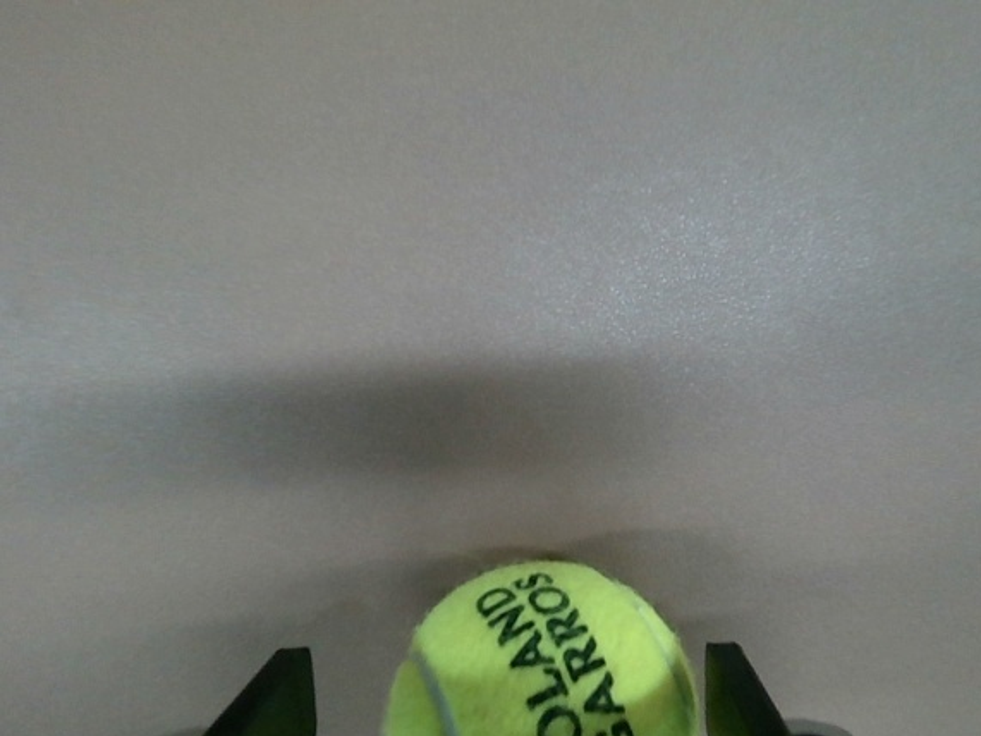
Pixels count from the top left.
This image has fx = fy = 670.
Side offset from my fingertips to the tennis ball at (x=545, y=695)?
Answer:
I'd say 0.009 m right.
